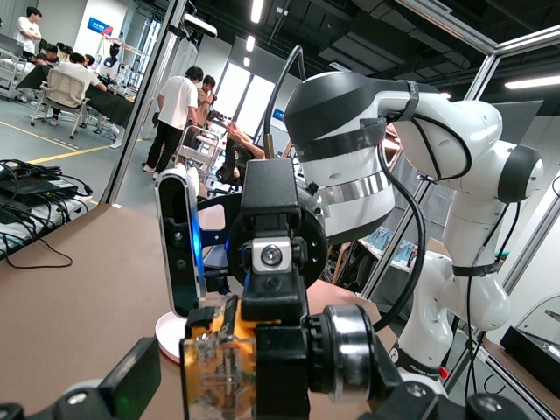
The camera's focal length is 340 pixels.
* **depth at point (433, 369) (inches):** 32.4
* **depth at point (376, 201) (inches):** 14.2
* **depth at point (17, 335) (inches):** 23.8
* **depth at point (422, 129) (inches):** 19.0
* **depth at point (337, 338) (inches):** 5.1
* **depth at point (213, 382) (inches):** 4.9
